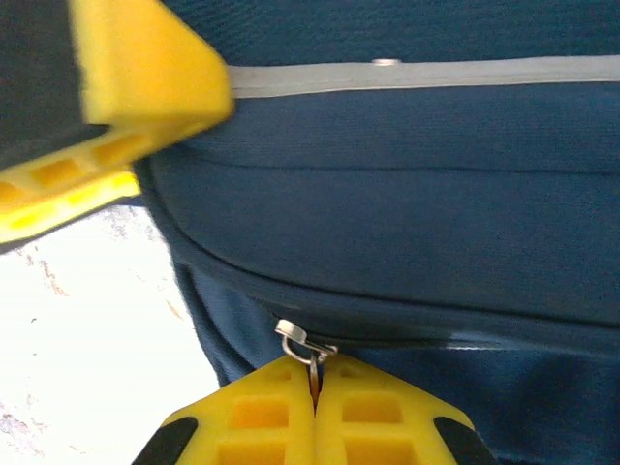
[request] Tell me which of point column 76, row 341 and the backpack seen at column 417, row 223 sits nearer to the lens. Answer in JSON.
[reply] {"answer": "backpack seen at column 417, row 223"}
[request] What's the straight distance from point column 336, row 344 over to the backpack seen at column 417, row 223 in centimeters? Answer in JSON.
[reply] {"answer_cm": 3.4}
[request] what is distance of point column 335, row 229 to the camera
Use centimeters. Answer in JSON.
[reply] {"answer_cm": 8.0}
[request] How far into the scene is point column 380, row 90, counting from the camera in centimeters? Answer in JSON.
[reply] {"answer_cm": 7.7}
